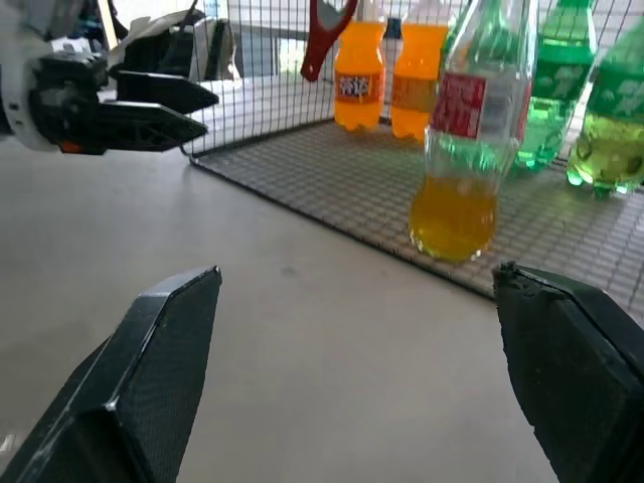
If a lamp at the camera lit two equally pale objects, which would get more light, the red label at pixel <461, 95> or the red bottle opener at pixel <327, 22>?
the red label

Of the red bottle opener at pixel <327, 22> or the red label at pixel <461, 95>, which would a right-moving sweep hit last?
the red label

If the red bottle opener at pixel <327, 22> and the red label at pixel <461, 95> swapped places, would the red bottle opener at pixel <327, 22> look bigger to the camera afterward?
yes

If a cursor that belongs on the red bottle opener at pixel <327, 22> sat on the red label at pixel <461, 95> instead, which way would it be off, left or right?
right

